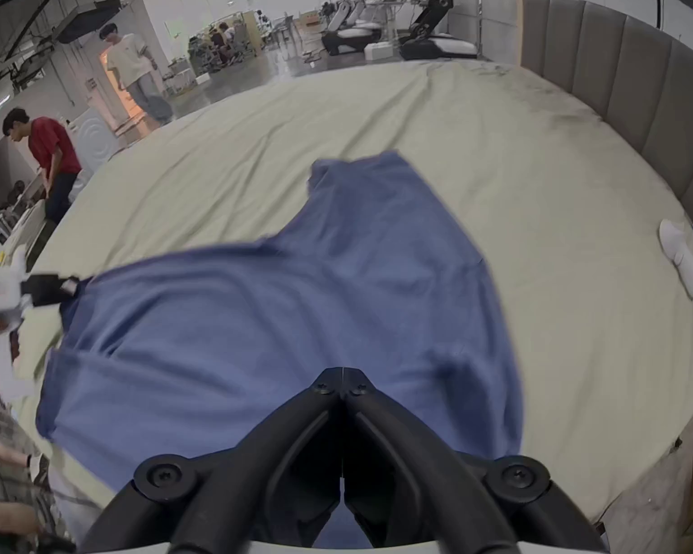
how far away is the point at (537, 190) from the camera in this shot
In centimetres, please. 26.8 cm
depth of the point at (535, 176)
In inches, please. 11.1 in
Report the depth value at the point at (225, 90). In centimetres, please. 287.4 cm
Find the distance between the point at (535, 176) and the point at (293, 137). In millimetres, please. 409 mm
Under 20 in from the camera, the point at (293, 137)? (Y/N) Y
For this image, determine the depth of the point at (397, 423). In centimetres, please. 6.8 cm
